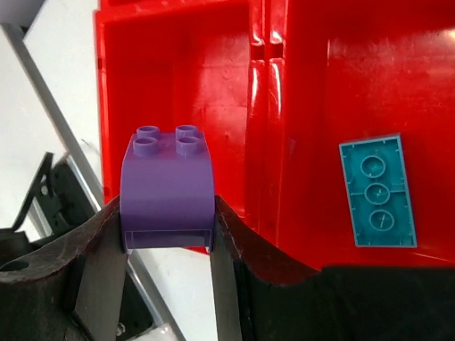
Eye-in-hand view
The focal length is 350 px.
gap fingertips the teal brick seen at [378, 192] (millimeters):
129
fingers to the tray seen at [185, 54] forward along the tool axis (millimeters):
160
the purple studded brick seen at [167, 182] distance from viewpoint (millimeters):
125
